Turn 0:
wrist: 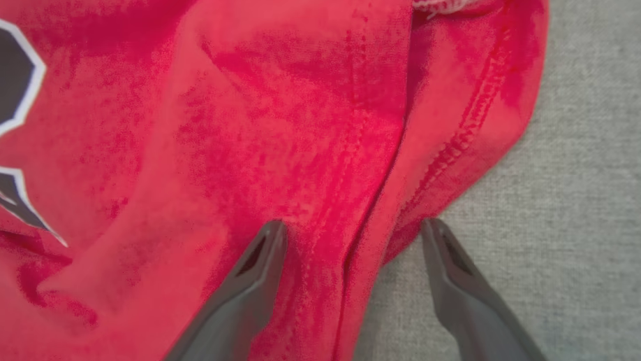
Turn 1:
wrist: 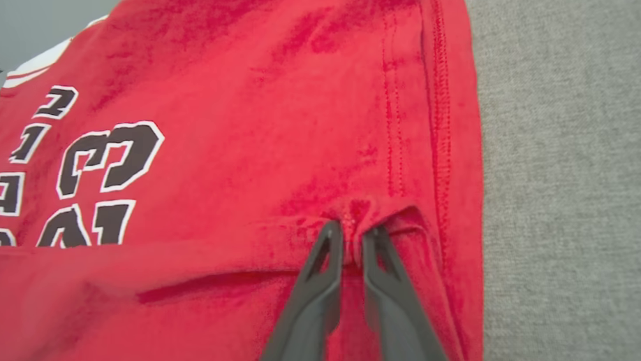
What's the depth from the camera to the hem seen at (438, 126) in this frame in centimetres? Approx. 13.3 cm
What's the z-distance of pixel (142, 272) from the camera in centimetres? Approx. 13.3 cm
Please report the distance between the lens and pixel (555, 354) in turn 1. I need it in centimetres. Approx. 8.9 cm
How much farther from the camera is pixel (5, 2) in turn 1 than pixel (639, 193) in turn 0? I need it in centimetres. 67.9 cm
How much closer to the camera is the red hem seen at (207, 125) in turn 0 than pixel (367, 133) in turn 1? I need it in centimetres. 2.3 cm
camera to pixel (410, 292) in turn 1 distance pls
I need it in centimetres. Approx. 7.2 cm
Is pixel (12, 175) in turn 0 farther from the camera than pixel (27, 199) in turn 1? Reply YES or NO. NO
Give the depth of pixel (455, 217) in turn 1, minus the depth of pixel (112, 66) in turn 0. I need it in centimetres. -2.1 cm
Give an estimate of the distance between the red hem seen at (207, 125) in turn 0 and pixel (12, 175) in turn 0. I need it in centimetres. Approx. 7.6 cm
